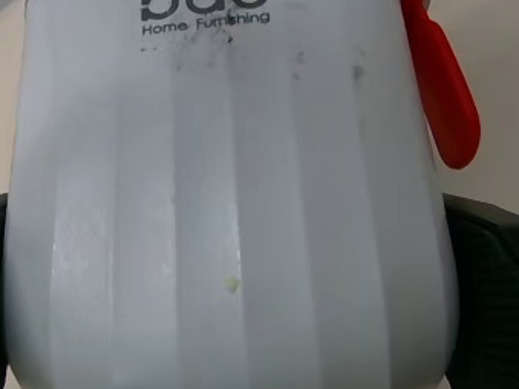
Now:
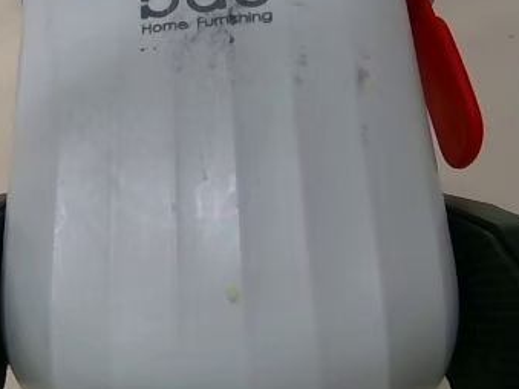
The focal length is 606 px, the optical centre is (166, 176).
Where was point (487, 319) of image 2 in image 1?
on the gripper
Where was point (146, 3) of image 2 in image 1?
moved
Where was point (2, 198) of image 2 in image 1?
on the gripper
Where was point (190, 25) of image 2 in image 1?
moved
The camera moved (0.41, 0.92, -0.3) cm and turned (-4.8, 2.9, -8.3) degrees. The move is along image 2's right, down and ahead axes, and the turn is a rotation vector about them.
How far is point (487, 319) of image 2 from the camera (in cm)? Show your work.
In image 1: it moves with the camera, so can't triangulate
Depth ≈ 7.5 cm
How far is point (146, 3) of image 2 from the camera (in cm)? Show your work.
In image 1: it moved, so can't triangulate
Depth ≈ 8.7 cm
